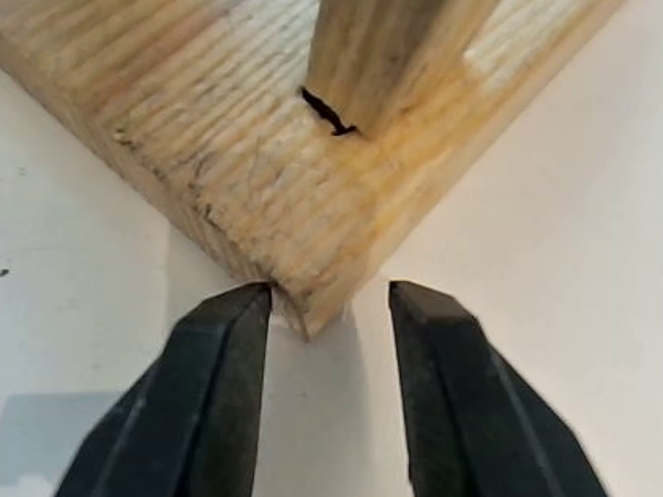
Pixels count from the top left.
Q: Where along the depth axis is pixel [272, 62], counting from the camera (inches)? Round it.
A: approx. 4 inches
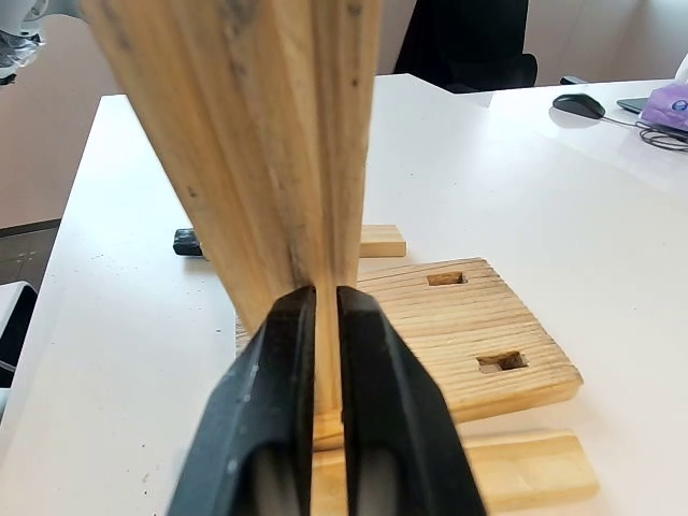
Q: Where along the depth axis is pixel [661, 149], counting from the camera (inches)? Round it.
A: approx. 21 inches
